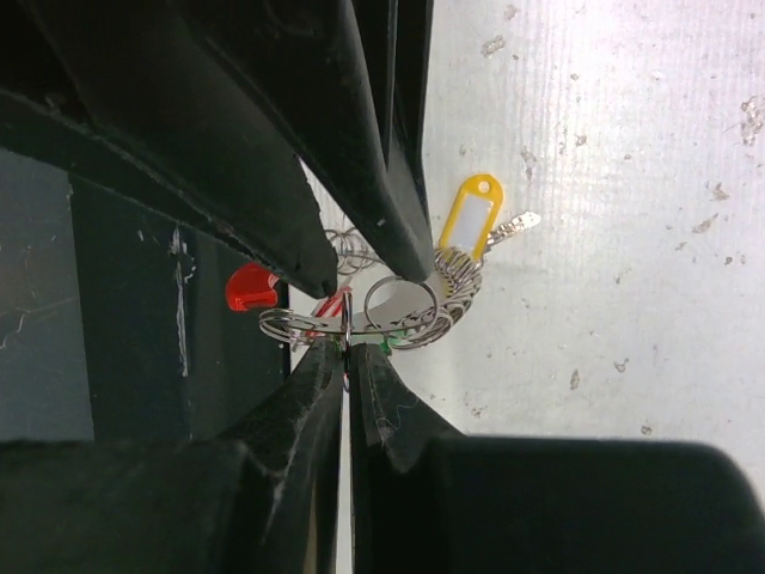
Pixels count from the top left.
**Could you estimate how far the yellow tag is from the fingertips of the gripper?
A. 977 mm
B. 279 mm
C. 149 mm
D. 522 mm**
C

